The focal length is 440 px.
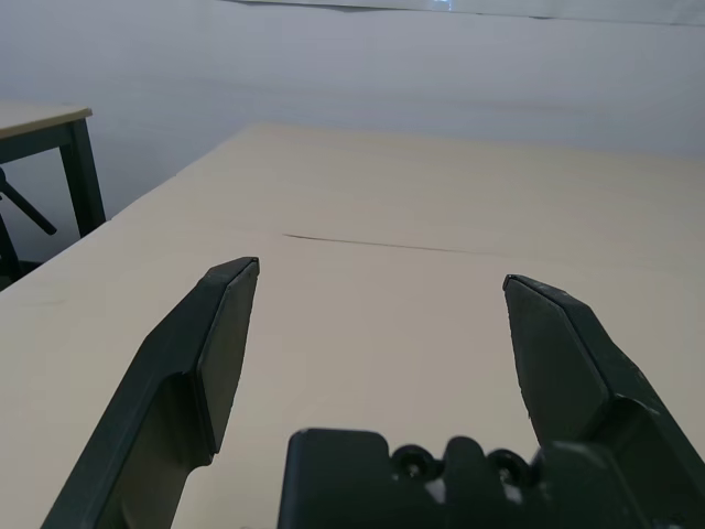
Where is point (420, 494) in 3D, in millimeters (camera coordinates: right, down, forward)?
(9, 30, 57)

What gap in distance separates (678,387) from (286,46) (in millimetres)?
912

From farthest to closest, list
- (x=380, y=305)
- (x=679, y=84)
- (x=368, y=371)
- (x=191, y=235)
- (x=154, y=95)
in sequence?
(x=154, y=95), (x=679, y=84), (x=191, y=235), (x=380, y=305), (x=368, y=371)

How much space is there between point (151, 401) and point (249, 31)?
1.009 m

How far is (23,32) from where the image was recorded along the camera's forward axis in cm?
102.1

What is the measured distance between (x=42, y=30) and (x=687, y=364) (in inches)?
52.78

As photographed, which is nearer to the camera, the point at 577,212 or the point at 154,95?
the point at 577,212

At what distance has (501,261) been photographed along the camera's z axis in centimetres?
38.1

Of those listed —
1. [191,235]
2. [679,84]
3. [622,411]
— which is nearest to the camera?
[622,411]

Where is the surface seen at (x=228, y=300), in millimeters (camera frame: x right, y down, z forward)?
(-27, 8, 96)

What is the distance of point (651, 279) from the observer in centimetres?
35.4

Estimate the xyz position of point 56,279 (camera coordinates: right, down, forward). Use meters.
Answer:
(-0.238, 0.011, 0.347)

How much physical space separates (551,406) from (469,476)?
0.143 feet

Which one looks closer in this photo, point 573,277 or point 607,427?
point 607,427

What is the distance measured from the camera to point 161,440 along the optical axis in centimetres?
7.3

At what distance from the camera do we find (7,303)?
314 millimetres

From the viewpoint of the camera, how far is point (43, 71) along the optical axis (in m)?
1.064

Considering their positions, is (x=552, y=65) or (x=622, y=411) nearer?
(x=622, y=411)

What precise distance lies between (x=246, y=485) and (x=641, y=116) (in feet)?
3.154

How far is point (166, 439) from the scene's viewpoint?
2.94 inches

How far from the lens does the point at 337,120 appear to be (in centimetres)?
95.4

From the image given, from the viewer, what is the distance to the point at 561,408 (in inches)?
3.53

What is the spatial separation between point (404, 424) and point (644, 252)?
1.037 feet
